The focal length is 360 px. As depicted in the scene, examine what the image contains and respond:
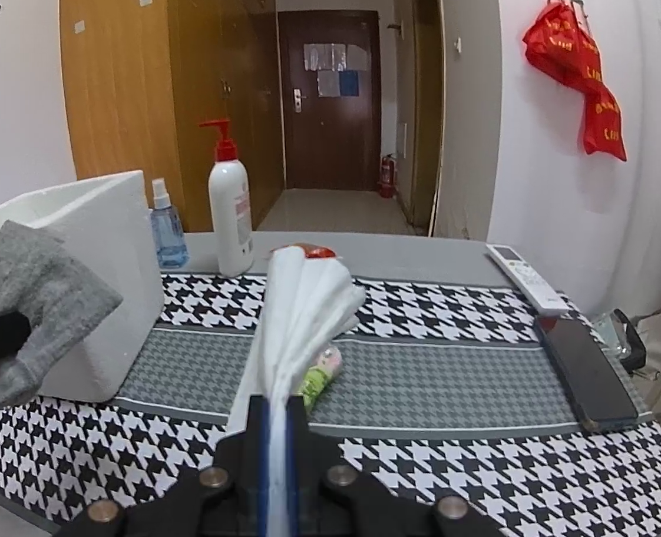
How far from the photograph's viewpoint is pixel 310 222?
2.959 meters

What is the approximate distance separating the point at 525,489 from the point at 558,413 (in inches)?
3.66

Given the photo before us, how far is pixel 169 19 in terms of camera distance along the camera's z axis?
1126mm

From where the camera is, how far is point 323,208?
3354mm

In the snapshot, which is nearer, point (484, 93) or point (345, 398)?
point (345, 398)

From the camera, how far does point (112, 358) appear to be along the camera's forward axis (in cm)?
25.2

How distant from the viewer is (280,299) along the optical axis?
14.1cm

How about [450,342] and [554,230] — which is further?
[554,230]

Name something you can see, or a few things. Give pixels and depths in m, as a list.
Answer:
- folded white cloth [304,318]: 0.134 m
- foam box [98,253]: 0.240 m
- pump bottle [231,212]: 0.418 m
- phone [581,371]: 0.284 m
- remote [525,277]: 0.442 m
- blue spray bottle [166,232]: 0.465 m

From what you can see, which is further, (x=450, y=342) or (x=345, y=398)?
(x=450, y=342)

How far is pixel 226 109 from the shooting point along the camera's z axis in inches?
76.03

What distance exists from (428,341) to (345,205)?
10.383 ft

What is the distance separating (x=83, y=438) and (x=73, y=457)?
0.020m

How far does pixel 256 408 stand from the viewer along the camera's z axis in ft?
0.333

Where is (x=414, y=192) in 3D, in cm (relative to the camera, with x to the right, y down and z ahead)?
(68.7, -62.2, 283.6)

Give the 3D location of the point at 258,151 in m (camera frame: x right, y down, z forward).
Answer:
(-0.550, -0.962, 2.782)

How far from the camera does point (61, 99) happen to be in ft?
3.967

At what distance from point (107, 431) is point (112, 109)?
1562mm
